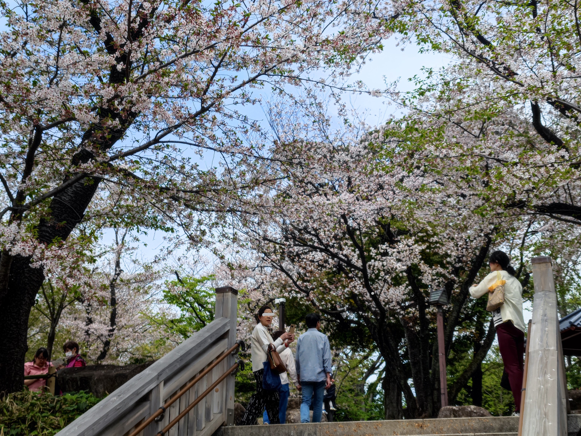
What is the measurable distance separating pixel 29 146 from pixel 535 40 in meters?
9.07

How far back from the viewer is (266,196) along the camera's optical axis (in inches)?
359

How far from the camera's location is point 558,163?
8386 mm

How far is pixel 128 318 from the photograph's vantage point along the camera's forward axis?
2223 centimetres

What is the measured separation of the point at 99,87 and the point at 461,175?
905cm

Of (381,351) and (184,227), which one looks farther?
(381,351)

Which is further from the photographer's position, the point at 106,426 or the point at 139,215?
the point at 139,215

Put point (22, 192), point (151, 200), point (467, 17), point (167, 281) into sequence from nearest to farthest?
point (22, 192) → point (151, 200) → point (467, 17) → point (167, 281)

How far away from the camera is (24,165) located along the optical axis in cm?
813

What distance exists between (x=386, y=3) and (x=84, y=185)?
859cm

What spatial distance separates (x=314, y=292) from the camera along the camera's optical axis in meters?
15.5

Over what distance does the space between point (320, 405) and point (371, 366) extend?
19655 millimetres

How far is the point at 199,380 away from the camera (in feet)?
14.8

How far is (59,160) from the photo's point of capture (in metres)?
7.29

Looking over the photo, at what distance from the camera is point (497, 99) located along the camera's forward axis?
9.64 m

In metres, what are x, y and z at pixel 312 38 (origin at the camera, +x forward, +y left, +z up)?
(8.23, -0.36, 2.94)

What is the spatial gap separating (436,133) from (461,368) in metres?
12.3

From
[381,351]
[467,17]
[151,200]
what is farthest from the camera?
[381,351]

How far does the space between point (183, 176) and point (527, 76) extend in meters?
6.31

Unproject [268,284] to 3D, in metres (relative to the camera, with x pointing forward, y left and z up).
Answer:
(17.91, 0.79, -2.35)

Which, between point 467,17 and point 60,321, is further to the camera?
point 60,321

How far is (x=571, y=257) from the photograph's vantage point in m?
13.9

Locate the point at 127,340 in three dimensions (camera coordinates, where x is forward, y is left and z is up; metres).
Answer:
(22.33, 7.17, -5.38)
